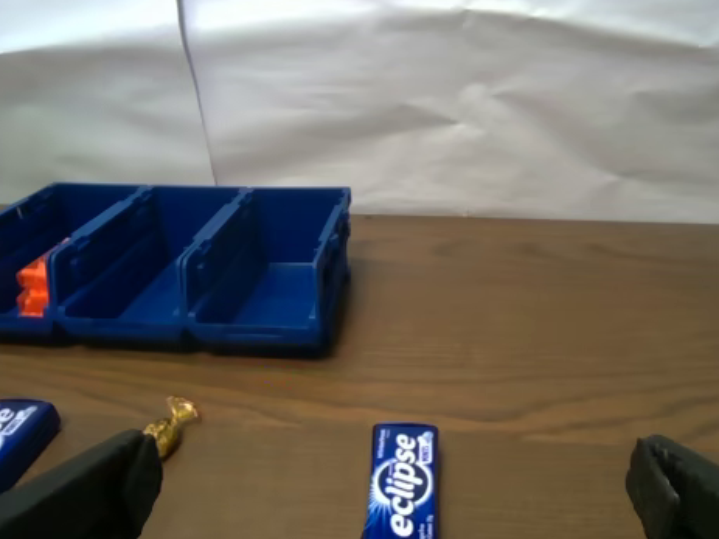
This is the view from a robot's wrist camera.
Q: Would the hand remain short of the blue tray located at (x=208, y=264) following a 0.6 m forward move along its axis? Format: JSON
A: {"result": false}
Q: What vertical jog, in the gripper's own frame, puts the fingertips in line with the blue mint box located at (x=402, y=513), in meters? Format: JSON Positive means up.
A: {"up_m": -0.145}
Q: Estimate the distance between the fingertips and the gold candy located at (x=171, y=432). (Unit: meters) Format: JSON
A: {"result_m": 0.261}
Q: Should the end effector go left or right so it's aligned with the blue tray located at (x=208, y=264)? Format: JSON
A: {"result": "left"}
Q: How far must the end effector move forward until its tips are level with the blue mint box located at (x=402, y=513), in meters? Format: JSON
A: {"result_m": 0.092}
